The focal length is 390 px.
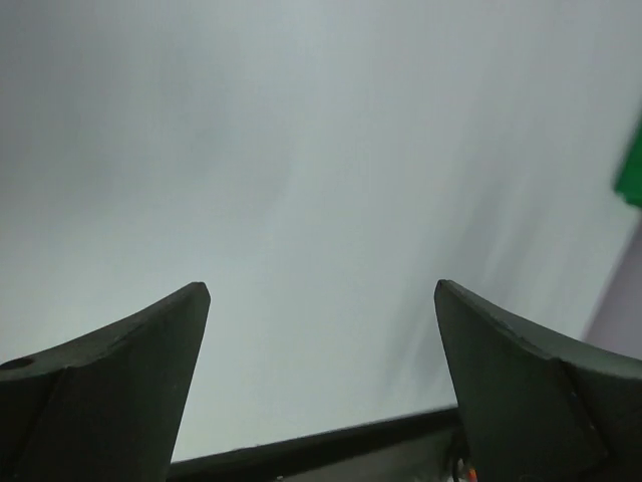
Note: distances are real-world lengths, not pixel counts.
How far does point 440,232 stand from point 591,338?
23.94 inches

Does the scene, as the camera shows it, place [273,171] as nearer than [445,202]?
Yes

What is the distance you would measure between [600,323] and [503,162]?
22.29 inches

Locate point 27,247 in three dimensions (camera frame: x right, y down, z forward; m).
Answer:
(-0.125, 0.001, 0.163)

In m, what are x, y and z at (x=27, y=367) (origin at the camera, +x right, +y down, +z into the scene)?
(-0.054, 0.022, 0.070)

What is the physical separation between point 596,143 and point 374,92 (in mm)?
389

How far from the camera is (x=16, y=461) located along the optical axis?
0.203ft

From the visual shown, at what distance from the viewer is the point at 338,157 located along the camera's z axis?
0.248 m

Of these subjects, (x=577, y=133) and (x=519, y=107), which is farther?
(x=577, y=133)

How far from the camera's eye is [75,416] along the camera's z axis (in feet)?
0.232

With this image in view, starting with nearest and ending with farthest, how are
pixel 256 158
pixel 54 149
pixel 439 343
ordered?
pixel 54 149 < pixel 256 158 < pixel 439 343

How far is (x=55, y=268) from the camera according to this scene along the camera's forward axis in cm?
17.2

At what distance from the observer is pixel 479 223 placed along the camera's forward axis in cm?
37.6

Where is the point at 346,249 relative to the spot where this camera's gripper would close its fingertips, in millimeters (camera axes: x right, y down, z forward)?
(18, -14, 130)

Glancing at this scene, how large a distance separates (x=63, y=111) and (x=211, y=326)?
13.2 centimetres

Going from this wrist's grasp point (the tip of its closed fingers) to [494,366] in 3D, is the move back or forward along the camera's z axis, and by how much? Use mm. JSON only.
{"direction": "back", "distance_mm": 49}

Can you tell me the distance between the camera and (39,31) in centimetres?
14.4

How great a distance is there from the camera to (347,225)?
10.70 inches

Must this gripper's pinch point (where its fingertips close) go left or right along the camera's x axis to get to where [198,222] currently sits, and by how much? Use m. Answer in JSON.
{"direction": "left", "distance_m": 0.065}

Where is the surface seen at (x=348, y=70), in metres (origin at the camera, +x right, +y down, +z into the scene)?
(0.014, -0.102, 0.231)

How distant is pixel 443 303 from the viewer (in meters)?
0.142

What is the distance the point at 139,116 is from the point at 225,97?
4.2cm

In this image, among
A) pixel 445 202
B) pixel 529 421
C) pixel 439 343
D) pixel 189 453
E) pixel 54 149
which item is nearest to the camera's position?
pixel 529 421

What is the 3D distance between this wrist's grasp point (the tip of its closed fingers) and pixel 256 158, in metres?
0.098

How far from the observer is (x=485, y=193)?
363 millimetres

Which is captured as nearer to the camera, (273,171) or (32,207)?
(32,207)

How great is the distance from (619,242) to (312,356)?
25.87 inches
